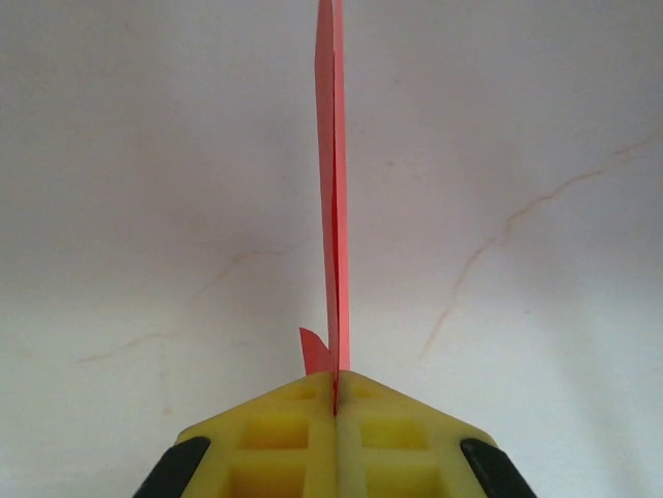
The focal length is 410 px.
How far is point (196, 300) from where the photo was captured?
0.613ft

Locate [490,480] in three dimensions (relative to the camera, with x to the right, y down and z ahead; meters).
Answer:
(0.022, 0.031, 0.054)

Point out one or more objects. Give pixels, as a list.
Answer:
- folded red paper (332, 208)

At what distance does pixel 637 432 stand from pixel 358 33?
10.40 inches

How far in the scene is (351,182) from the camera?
19.9 centimetres

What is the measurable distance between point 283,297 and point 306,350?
0.028 metres

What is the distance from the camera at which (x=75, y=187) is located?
17.8 cm

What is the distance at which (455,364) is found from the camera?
209 millimetres

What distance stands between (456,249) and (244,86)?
131 millimetres

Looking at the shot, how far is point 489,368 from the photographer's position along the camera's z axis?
0.212 m

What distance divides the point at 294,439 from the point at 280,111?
15.7 cm

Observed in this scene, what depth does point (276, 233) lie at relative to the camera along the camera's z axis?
0.193m

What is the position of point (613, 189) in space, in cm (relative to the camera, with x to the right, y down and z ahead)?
(15.8, -3.3, 22.4)

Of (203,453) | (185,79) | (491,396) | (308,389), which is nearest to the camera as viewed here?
(203,453)

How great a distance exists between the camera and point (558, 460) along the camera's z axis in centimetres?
21.9

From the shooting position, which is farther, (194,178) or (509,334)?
(509,334)

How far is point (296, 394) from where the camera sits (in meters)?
0.080

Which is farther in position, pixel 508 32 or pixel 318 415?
pixel 508 32
